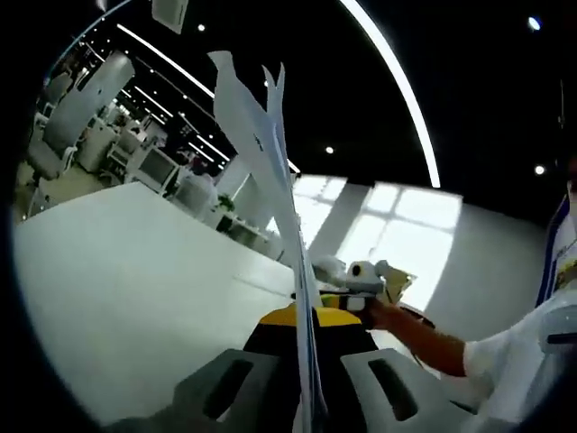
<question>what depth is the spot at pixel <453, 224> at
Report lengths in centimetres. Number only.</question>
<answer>213.9</answer>
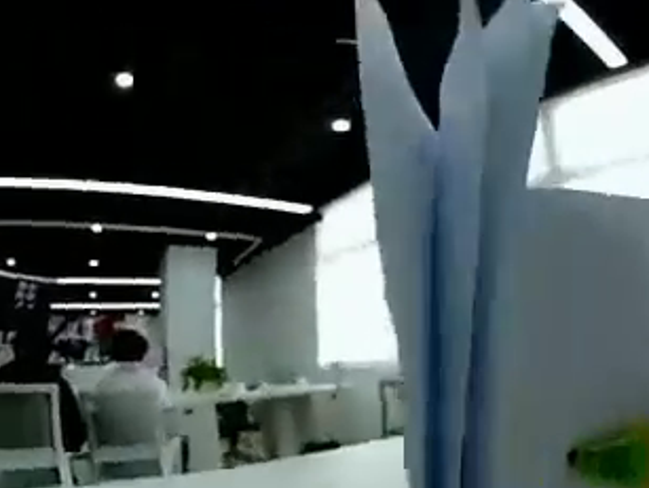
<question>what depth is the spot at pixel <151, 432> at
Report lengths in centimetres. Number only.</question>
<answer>212.1</answer>
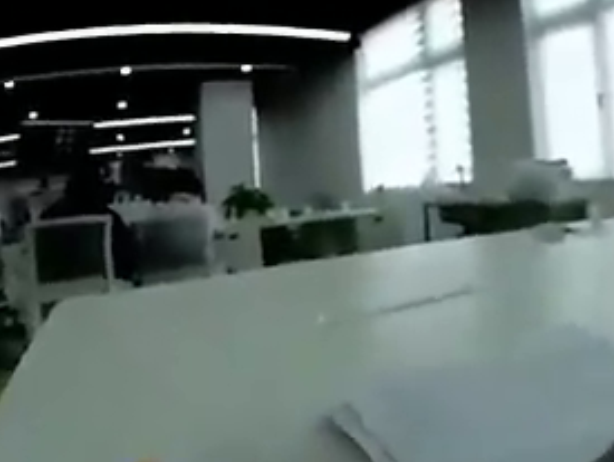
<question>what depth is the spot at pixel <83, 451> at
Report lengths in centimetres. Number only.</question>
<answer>33.2</answer>
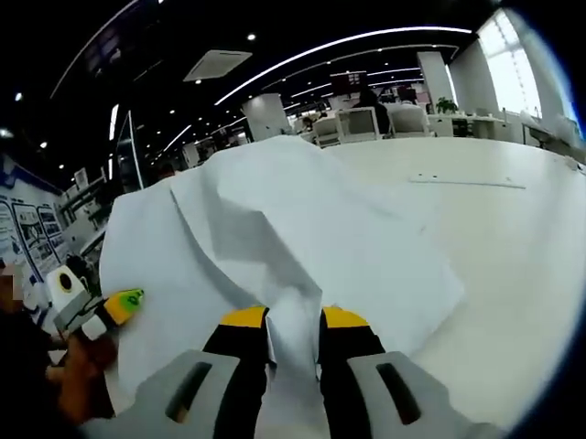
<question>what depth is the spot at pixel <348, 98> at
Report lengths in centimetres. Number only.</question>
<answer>241.5</answer>
